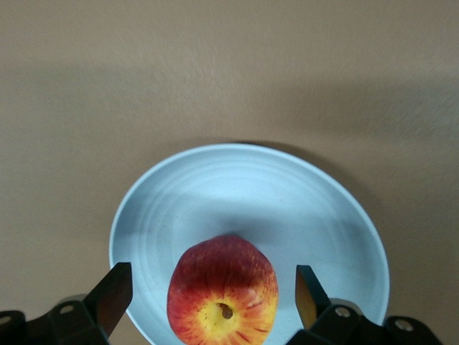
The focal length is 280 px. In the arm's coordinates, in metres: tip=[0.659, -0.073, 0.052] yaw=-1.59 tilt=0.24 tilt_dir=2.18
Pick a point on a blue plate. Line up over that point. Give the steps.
Blue plate: at (251, 195)
Where the gripper would land: (214, 281)
Offset right in the image ≈ 0.016 m
Offset up in the image ≈ 0.040 m
Image right, in the arm's axes = (cos(yaw), sin(yaw)) = (cos(-1.59), sin(-1.59)) = (-0.019, -1.000)
Image up, in the arm's axes = (-sin(yaw), cos(yaw)) = (1.000, -0.019)
Move = offset right · image right + offset up · image up = 0.016 · (-0.019, -1.000) + 0.040 · (1.000, -0.019) = (0.040, -0.017) m
Target = tip + move = (0.659, -0.073) + (0.040, -0.017) = (0.699, -0.090) m
Distance to move = √(0.040² + (-0.017)²) = 0.043 m
Lined up already (within 0.02 m)? 0.043 ≥ 0.02, so no
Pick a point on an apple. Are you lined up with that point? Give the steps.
Apple: at (222, 292)
Where the gripper would land: (214, 281)
Offset right in the image ≈ 0.007 m
Offset up in the image ≈ -0.001 m
Image right, in the arm's axes = (cos(yaw), sin(yaw)) = (cos(-1.59), sin(-1.59)) = (-0.019, -1.000)
Image up, in the arm's axes = (-sin(yaw), cos(yaw)) = (1.000, -0.019)
Move = offset right · image right + offset up · image up = 0.007 · (-0.019, -1.000) + (-0.001) · (1.000, -0.019) = (-0.001, -0.007) m
Target = tip + move = (0.659, -0.073) + (-0.001, -0.007) = (0.658, -0.080) m
Distance to move = √((-0.001)² + (-0.007)²) = 0.007 m
Lined up (within 0.02 m)? 0.007 < 0.02, so yes
